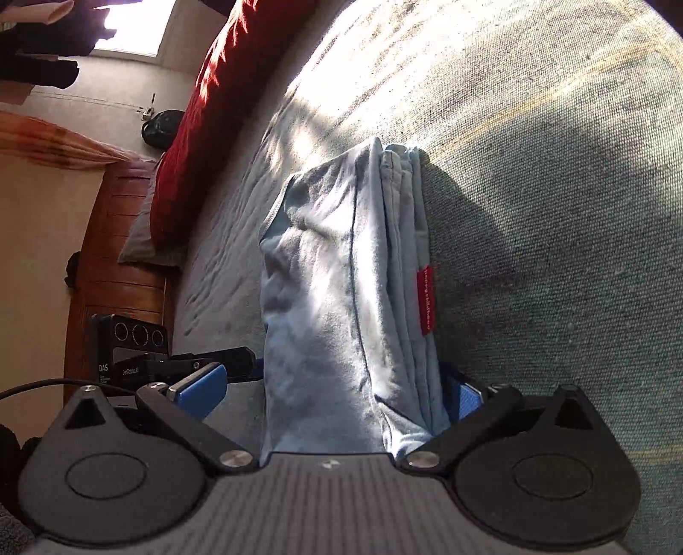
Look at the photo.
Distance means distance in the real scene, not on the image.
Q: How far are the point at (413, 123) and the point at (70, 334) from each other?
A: 162.7cm
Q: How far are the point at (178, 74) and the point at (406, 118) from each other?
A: 272.8cm
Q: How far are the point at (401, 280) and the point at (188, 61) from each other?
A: 276.7cm
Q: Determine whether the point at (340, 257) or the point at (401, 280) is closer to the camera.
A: the point at (401, 280)
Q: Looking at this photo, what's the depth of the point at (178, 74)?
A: 186.8cm
